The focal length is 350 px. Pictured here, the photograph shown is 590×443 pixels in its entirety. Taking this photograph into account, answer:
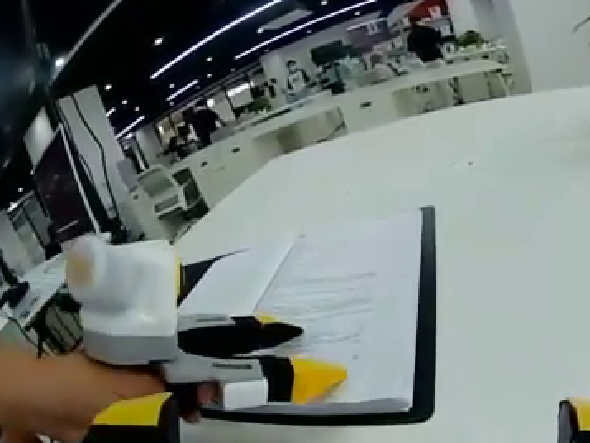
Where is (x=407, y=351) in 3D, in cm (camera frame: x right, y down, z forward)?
(8.2, 9.7, 23.7)

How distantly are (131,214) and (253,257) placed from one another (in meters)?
3.712

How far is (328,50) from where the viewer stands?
5431mm

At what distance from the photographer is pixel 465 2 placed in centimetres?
512.7

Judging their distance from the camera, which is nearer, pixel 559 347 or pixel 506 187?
pixel 559 347

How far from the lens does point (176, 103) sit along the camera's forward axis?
18.991 feet

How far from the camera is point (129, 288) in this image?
0.609 ft

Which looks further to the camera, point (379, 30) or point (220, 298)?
point (379, 30)

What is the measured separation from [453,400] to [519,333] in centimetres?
7.6

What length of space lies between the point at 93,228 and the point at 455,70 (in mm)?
2691

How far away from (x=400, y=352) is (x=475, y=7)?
23.584 feet

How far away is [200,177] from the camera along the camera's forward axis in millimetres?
3031

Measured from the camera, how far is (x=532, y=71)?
2.043 meters

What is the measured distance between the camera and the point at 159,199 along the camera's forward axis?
3.363m

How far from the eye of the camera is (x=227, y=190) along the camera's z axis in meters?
2.970

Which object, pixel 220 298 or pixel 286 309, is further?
pixel 220 298

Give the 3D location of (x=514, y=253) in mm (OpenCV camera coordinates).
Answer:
(212, 29, 290)

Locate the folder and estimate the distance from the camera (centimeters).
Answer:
(347, 295), 34.0 centimeters
